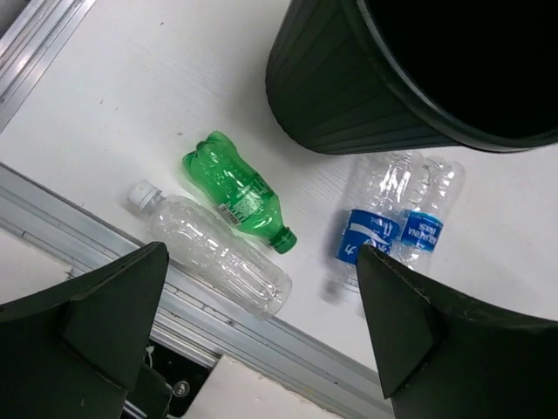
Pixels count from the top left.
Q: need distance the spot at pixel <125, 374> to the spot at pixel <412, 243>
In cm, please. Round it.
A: 40 cm or so.
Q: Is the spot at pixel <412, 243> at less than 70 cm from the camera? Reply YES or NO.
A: YES.
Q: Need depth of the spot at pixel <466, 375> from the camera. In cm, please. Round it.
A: That's 6 cm.
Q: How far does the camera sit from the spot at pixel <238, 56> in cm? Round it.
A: Close to 42 cm.
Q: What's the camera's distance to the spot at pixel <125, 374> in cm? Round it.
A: Estimated at 11 cm.
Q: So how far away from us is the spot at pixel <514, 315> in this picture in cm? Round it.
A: Roughly 7 cm.
